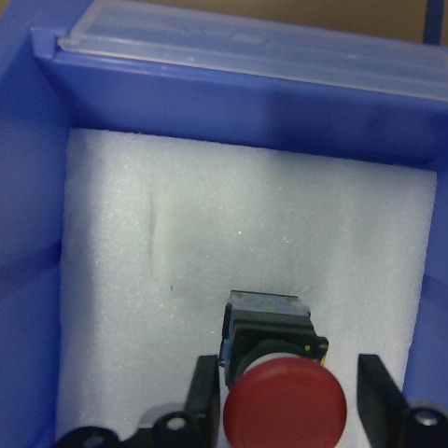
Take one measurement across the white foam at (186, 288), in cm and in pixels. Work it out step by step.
Real size ≈ 17.1 cm
Endpoints: (61, 282), (417, 300)
Apparent size = √((417 - 61)² + (300 - 282)²) = 356 px
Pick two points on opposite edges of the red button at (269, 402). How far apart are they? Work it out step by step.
Real size ≈ 3.7 cm
Endpoints: (226, 402), (345, 402)
Apparent size = 345 - 226 = 119 px
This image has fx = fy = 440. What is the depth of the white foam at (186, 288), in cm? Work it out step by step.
Distance = focal length × real size / apparent size = 440 × 17.1 / 356 = 21.1 cm
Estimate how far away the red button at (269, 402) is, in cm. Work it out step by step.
Distance = focal length × real size / apparent size = 440 × 3.7 / 119 = 13.7 cm
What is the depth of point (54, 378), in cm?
20.4
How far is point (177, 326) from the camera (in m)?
0.208
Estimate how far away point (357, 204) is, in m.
0.208
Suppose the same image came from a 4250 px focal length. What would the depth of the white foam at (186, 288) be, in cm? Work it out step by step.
Distance = focal length × real size / apparent size = 4250 × 17.1 / 356 = 204.1 cm
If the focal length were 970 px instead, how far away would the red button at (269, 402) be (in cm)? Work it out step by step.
Distance = focal length × real size / apparent size = 970 × 3.7 / 119 = 30.2 cm
